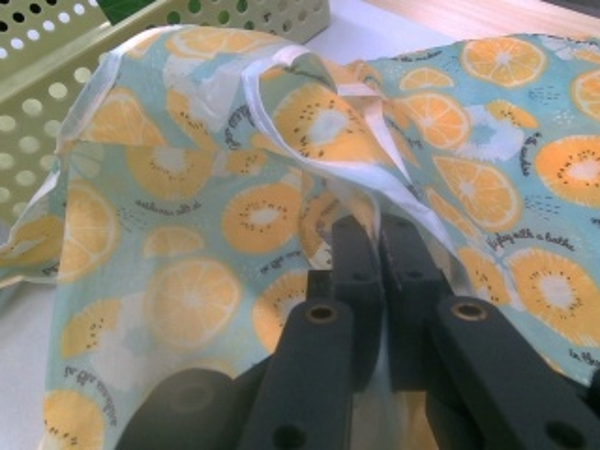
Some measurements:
How far off is the spot at (285, 269) from whoever took this picture (millimetres)? Reply in plain English.

Approximately 201 millimeters.

How far off is the spot at (23, 169) from whoever took this picture (millimetres)? Reply in plain English.

Approximately 238 millimeters.

How far off is the spot at (479, 135) from whoever took this picture (millimetres)? Reply in plain English.

Approximately 220 millimeters.

How far off is the spot at (447, 150) from whoever took this picture (millimetres)? Reply in plain English.

Approximately 219 millimeters.

How far off is the spot at (154, 344) from whoever took this picture (millimetres)? Reply in plain English.

Approximately 196 millimeters.

